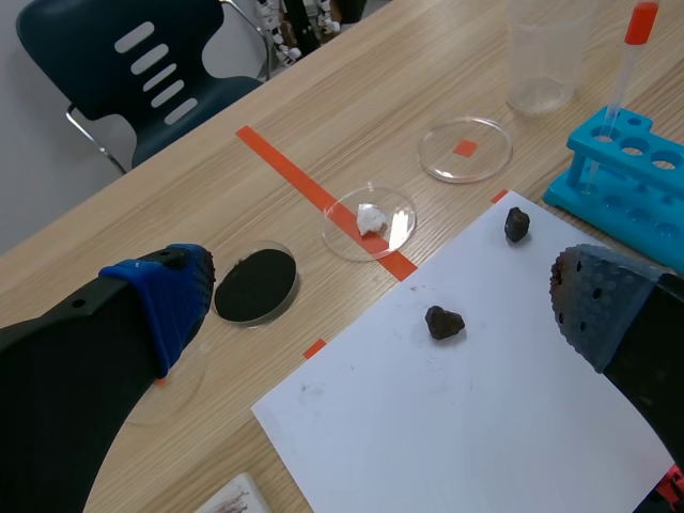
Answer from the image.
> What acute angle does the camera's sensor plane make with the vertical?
roughly 52 deg
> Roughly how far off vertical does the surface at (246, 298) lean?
roughly 87 deg
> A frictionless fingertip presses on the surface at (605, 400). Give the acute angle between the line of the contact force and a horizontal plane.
roughly 90 deg
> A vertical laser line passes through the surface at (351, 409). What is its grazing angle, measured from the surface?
roughly 90 deg
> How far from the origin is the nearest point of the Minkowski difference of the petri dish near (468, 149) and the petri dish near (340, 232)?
roughly 3.4 centimetres
